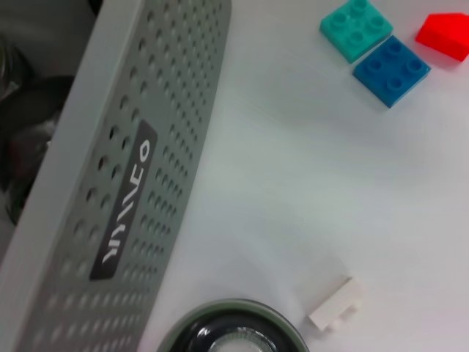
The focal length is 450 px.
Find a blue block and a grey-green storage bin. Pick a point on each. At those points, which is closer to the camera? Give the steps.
Blue block: pixel (392, 70), depth ≈ 26.7 cm
Grey-green storage bin: pixel (132, 183), depth ≈ 16.3 cm
Depths: 16.3 < 26.7
Answer: grey-green storage bin
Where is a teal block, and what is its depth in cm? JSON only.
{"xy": [355, 28], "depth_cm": 27.6}
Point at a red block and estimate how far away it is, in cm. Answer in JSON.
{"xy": [445, 33], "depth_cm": 26.5}
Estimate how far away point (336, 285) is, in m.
0.25
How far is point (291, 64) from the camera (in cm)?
28.4
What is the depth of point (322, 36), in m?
0.29
